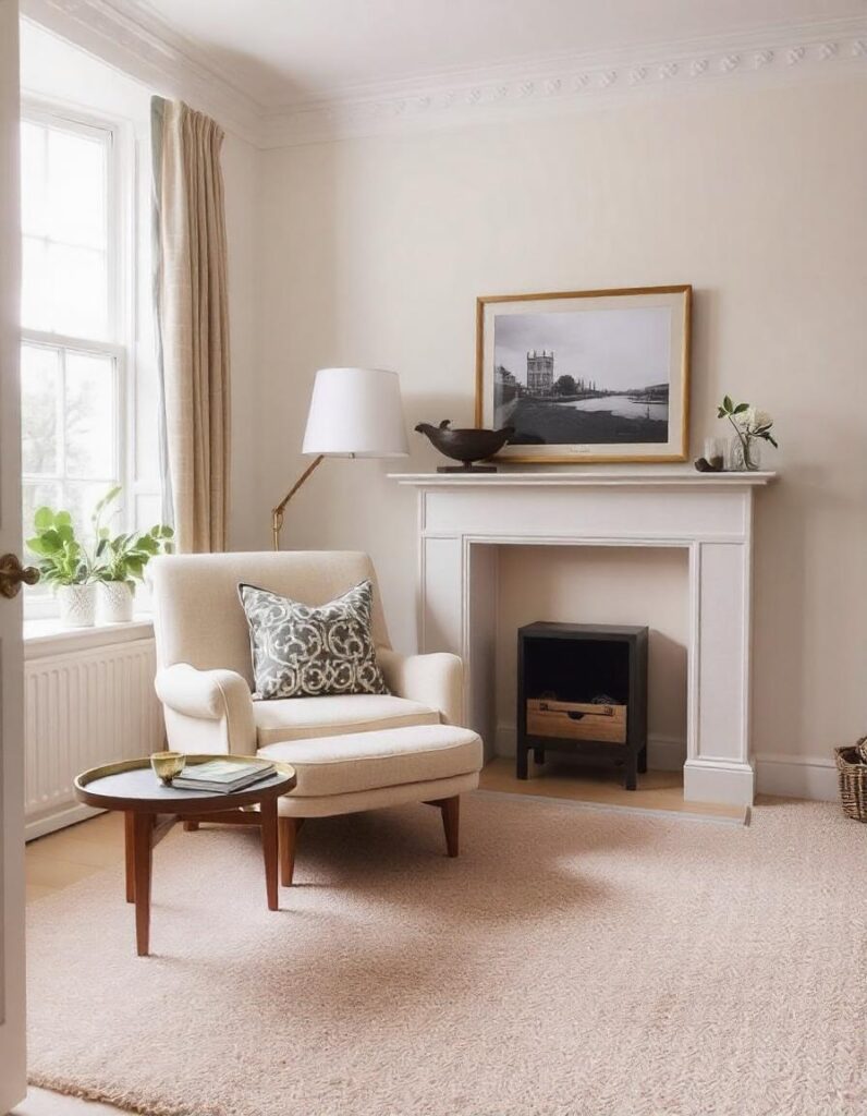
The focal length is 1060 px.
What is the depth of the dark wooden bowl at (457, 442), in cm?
426.2
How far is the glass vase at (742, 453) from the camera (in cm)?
393.6
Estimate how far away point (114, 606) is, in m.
3.930
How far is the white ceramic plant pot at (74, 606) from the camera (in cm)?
373.6
